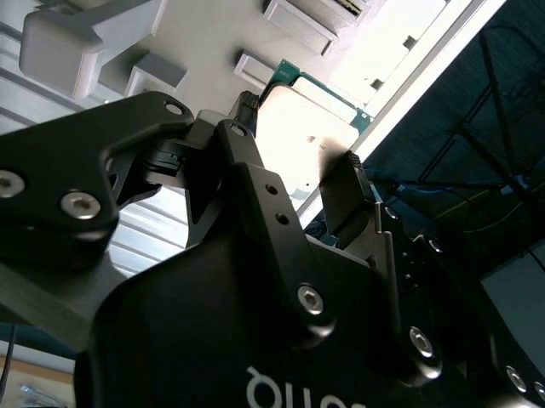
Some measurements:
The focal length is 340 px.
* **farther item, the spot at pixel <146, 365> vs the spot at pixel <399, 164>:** the spot at pixel <399, 164>
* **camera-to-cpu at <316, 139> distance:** 15 cm
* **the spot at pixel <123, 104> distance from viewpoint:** 10 cm
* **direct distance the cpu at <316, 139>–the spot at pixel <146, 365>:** 12 cm
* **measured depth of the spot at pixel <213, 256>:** 8 cm
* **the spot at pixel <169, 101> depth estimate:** 11 cm
